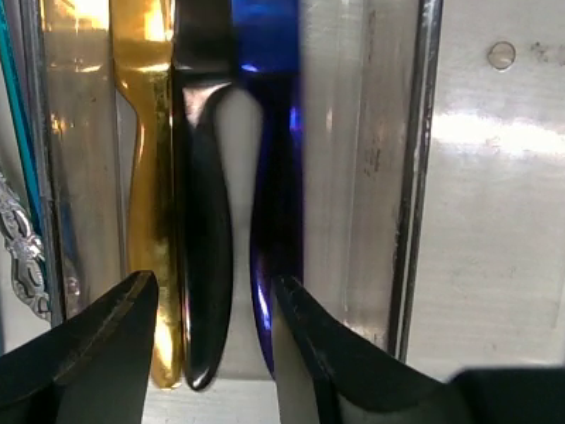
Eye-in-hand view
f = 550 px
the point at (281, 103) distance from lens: 168mm
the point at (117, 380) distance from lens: 101mm
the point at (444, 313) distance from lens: 191mm
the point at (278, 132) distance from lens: 170mm
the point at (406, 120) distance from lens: 174mm
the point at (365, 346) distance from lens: 94mm
